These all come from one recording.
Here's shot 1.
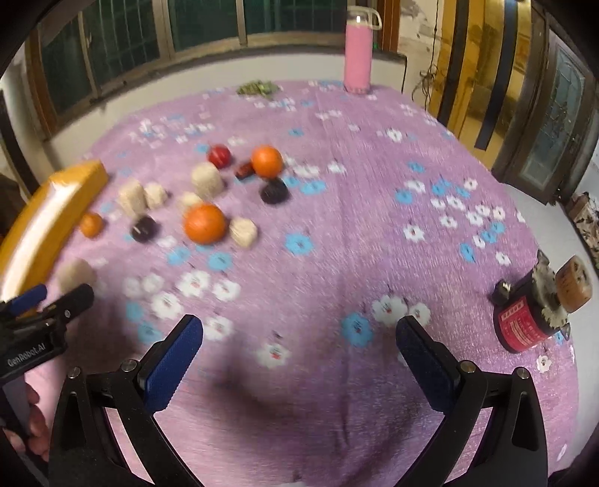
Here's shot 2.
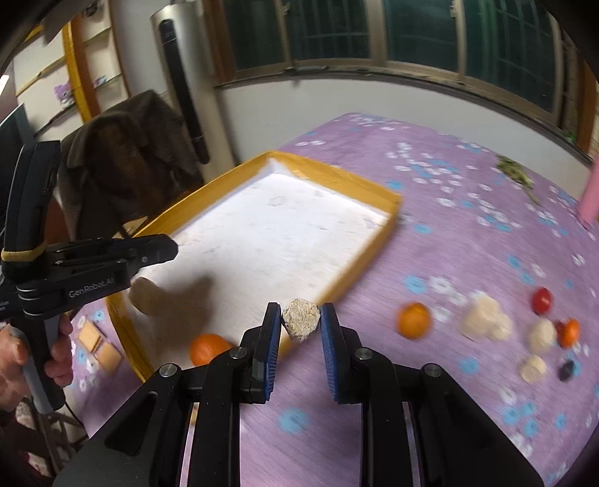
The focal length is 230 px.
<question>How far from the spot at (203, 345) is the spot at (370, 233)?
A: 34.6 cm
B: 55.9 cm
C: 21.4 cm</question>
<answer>C</answer>
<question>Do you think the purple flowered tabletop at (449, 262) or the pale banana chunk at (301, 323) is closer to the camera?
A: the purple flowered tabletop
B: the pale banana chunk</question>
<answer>B</answer>
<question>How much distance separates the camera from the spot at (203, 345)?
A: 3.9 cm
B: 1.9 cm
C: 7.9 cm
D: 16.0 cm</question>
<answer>D</answer>
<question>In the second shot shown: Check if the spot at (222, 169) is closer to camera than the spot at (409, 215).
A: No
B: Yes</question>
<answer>A</answer>
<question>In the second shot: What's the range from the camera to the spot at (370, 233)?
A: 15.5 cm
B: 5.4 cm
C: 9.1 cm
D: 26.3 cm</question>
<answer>D</answer>
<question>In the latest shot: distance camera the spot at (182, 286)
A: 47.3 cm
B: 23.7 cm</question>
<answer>B</answer>
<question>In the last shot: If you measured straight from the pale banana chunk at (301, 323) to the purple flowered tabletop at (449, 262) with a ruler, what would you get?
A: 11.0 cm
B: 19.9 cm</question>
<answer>B</answer>
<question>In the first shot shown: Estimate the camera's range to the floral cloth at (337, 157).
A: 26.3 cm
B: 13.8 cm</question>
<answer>A</answer>
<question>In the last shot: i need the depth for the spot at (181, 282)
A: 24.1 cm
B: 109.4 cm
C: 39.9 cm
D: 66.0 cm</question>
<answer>A</answer>
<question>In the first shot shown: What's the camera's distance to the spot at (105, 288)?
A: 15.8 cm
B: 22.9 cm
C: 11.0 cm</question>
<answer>A</answer>
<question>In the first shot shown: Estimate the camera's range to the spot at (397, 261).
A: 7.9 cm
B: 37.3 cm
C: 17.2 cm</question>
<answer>C</answer>
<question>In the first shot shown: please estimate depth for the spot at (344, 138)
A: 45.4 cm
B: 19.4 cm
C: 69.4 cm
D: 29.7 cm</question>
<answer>D</answer>
